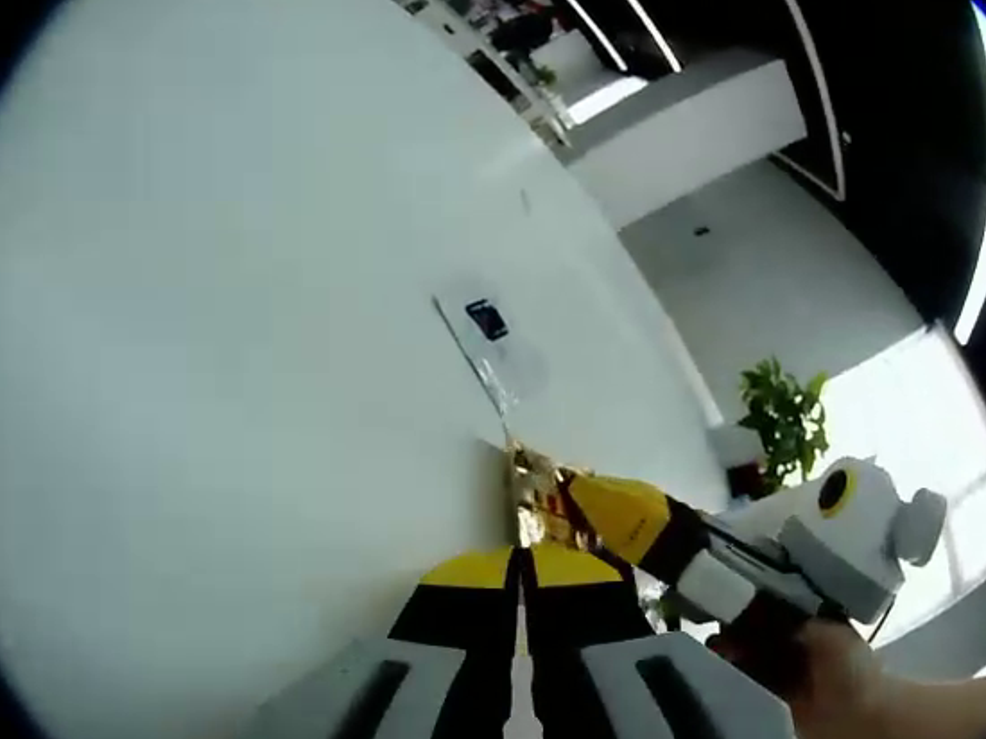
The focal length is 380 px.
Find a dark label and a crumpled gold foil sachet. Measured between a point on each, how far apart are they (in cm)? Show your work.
Dark label: pixel (490, 334), depth ~ 18.8 cm
Crumpled gold foil sachet: pixel (531, 485), depth ~ 15.2 cm
Difference in the image plane ~ 6.9 cm
Depth difference = 18.8 - 15.2 = 3.6 cm
Total distance = sqrt(difference in the image plane**2 + depth difference**2) = sqrt(6.9**2 + 3.6**2) = 7.8 cm
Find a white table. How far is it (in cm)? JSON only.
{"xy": [223, 338], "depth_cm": 7.8}
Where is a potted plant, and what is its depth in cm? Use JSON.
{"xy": [782, 413], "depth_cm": 79.6}
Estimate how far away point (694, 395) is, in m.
0.931
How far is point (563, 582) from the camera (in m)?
0.085
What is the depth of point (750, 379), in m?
0.898
